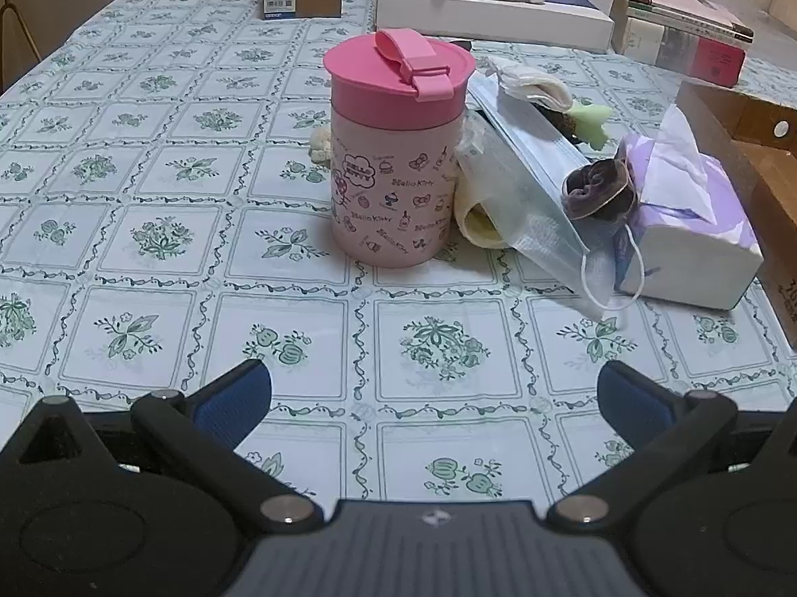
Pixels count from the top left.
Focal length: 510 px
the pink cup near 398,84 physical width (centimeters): 7.7
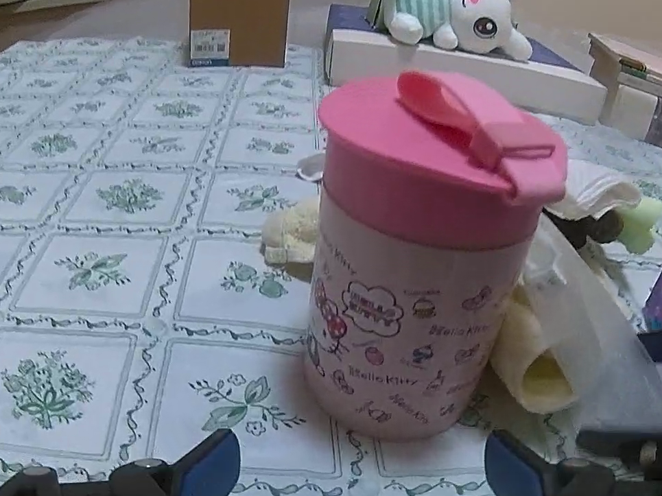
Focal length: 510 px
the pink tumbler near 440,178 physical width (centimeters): 7.6
